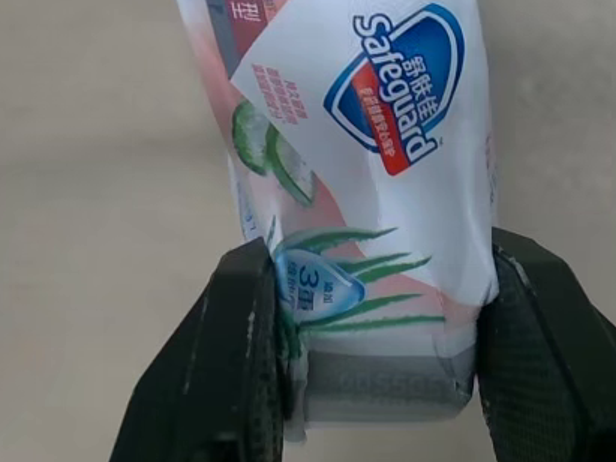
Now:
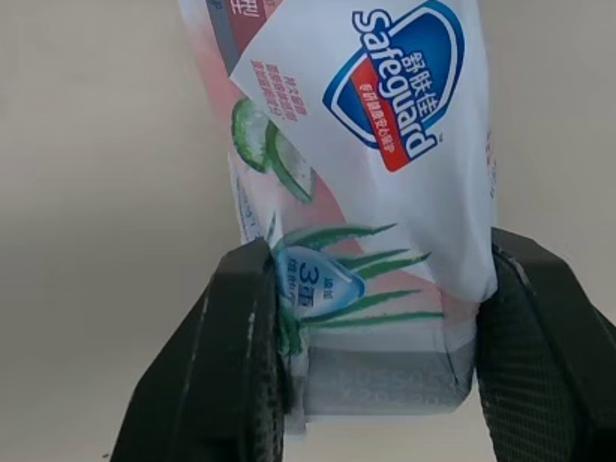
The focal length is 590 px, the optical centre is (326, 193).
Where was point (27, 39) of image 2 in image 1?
hidden
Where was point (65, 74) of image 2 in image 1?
hidden
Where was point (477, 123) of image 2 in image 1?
moved
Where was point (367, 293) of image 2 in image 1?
moved
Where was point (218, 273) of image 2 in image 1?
on the gripper
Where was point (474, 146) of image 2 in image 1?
moved
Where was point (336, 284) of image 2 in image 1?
moved
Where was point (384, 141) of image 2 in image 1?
moved
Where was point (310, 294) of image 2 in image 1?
moved
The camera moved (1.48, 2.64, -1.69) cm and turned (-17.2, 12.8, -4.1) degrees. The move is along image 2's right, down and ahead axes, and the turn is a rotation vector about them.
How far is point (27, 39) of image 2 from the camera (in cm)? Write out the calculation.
Same point in image 1: hidden, so can't triangulate
Depth by eye ~ 14.4 cm
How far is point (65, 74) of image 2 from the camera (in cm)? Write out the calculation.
Same point in image 1: hidden, so can't triangulate
Depth by eye ~ 14.5 cm
